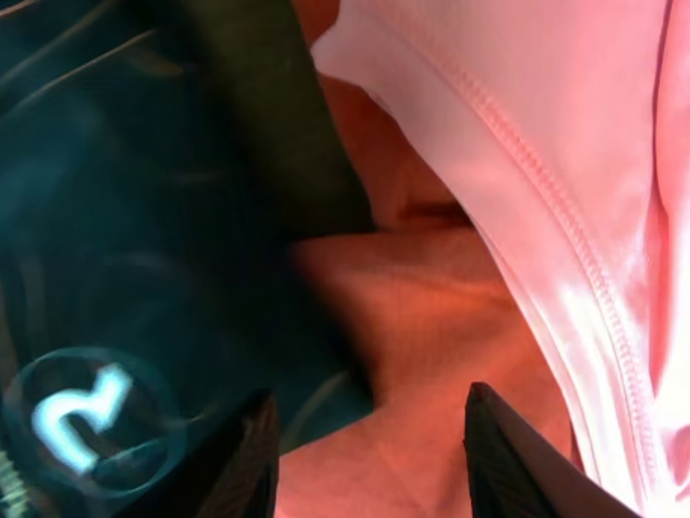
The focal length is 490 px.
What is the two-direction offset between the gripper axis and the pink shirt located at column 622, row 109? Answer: 2.4 inches to the right / 2.1 inches up
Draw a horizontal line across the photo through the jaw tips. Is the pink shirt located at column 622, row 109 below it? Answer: no
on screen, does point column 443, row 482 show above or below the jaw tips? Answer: below
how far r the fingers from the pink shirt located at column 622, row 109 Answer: 3.7 inches
